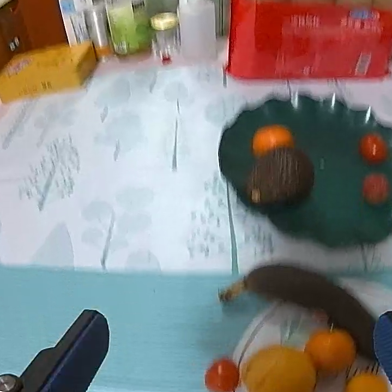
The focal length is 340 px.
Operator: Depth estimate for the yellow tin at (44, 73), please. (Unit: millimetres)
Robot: about 519 mm
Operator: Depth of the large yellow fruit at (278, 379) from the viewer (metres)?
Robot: about 0.193 m
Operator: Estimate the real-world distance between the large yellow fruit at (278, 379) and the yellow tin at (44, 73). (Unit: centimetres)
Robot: about 56.9 cm
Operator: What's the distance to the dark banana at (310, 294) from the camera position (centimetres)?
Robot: about 25.2 cm
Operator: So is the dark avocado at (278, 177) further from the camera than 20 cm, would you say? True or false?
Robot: true
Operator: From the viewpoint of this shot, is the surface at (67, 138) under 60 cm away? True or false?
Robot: true
